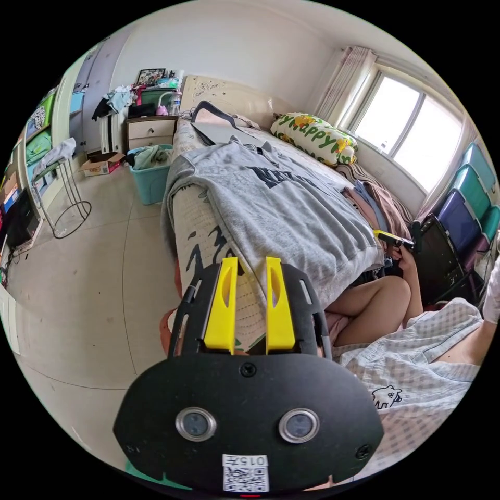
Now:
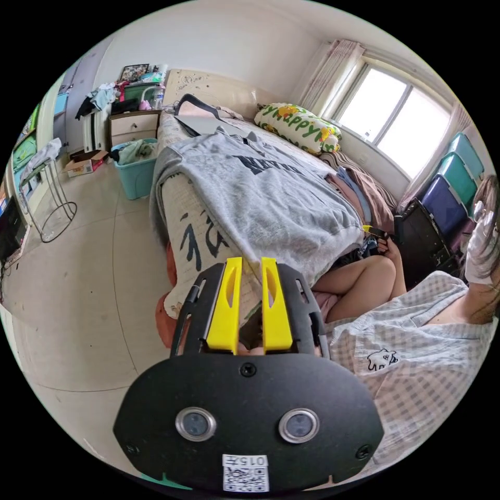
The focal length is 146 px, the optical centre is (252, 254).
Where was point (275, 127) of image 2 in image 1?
[292, 138]
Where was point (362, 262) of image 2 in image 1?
[376, 283]
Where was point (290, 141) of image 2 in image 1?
[307, 152]
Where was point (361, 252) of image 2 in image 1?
[376, 271]
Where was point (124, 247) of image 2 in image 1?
[135, 252]
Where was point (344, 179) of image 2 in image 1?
[361, 194]
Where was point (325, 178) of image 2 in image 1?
[341, 192]
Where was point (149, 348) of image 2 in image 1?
[151, 355]
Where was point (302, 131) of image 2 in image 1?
[319, 142]
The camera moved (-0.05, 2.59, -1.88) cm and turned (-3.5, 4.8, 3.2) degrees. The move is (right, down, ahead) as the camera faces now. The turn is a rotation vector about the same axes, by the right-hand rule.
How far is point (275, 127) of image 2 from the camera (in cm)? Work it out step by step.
In image 1: (292, 138)
Lens distortion: too large to triangulate
Estimated depth ≈ 141.2 cm
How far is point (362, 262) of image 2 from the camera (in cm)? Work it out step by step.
In image 1: (376, 283)
Lens distortion: too large to triangulate
Estimated depth ≈ 50.9 cm
